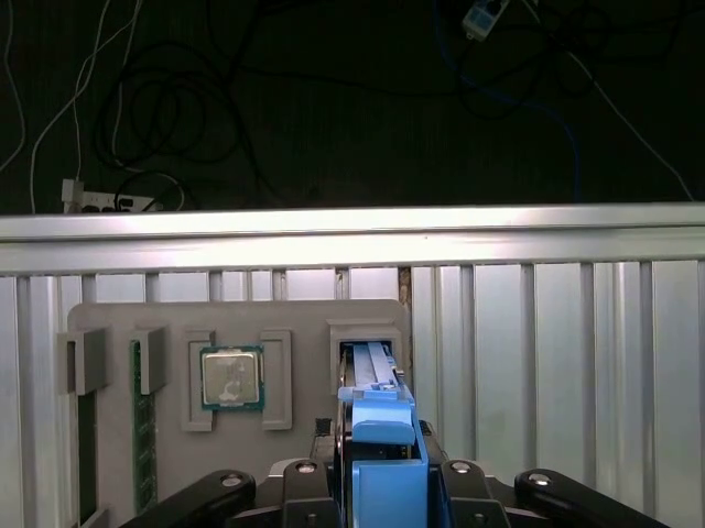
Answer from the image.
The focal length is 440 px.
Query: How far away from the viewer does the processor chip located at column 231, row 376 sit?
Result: Close to 254 mm.
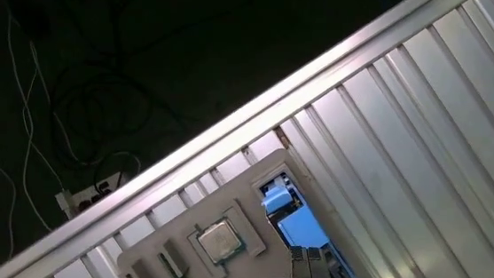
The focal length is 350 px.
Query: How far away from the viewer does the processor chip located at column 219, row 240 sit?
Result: Close to 343 mm.
